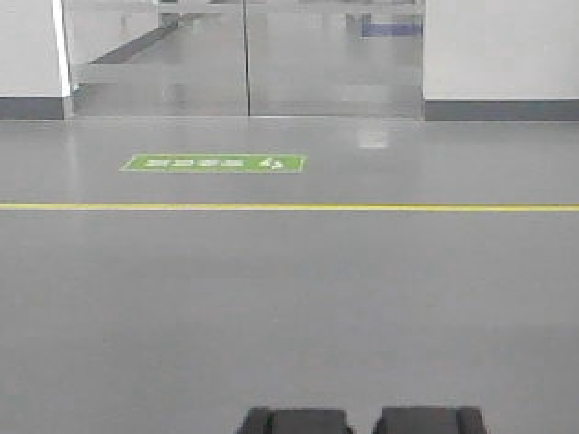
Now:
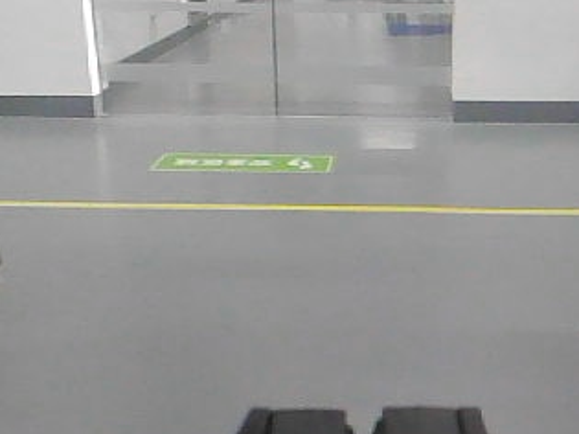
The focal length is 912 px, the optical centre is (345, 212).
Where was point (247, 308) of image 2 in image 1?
[220, 306]
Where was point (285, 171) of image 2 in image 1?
[257, 171]
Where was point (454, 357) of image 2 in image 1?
[426, 353]
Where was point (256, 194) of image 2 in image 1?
[229, 193]
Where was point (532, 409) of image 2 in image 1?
[501, 402]
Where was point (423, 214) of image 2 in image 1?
[395, 212]
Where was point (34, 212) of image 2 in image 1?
[4, 214]
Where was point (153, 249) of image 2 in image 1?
[125, 249]
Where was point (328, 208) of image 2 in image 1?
[300, 207]
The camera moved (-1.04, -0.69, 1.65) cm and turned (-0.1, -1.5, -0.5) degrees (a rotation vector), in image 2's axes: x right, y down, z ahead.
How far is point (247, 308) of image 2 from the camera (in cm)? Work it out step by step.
Match in image 1: (220, 306)
Lens distortion: small
Without the rotation = (220, 306) rotated by (0.1, 1.5, 0.5) degrees = (243, 303)
Parallax in y = 303 - 308 = -5 px, too small to triangulate
Depth by eye ≈ 236.6 cm
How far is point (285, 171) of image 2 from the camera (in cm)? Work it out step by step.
Match in image 1: (257, 171)
Lens distortion: small
Without the rotation = (257, 171) rotated by (0.1, 1.5, 0.5) degrees = (281, 169)
Parallax in x = 281 - 285 = -4 px, too small to triangulate
Depth by eye ≈ 357.5 cm
